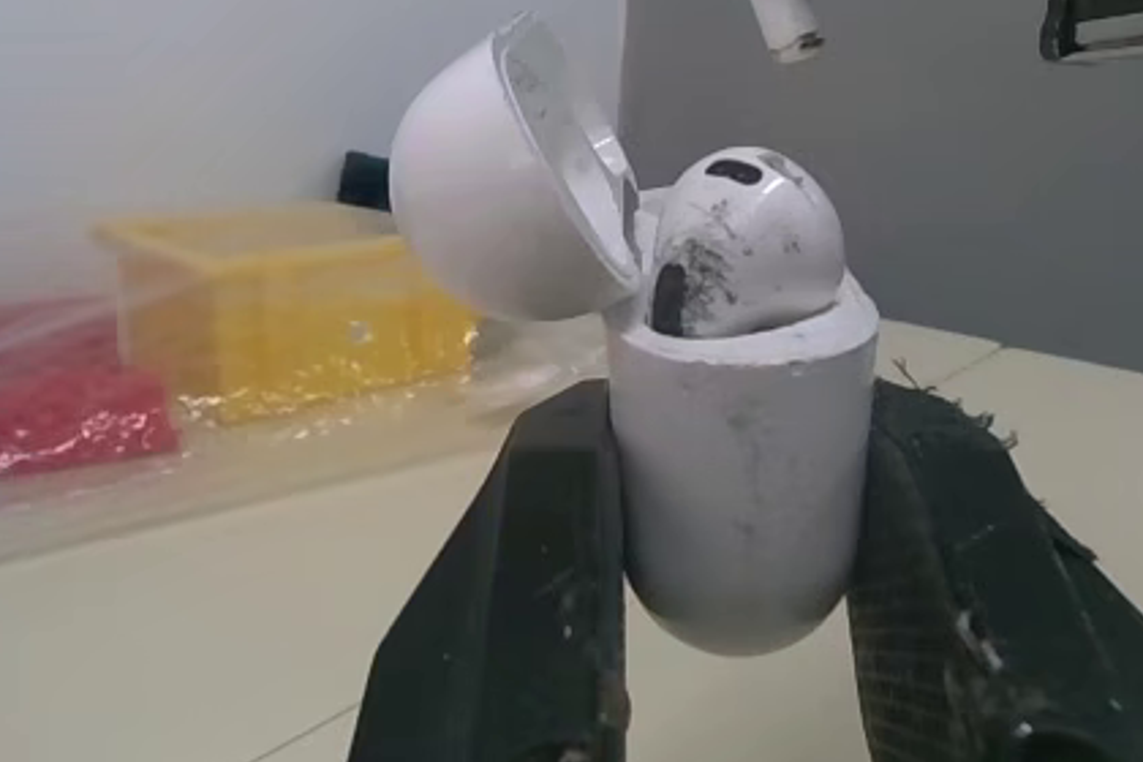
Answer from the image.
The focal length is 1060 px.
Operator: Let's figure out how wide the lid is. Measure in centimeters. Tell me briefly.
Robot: It's about 1.8 centimeters across.
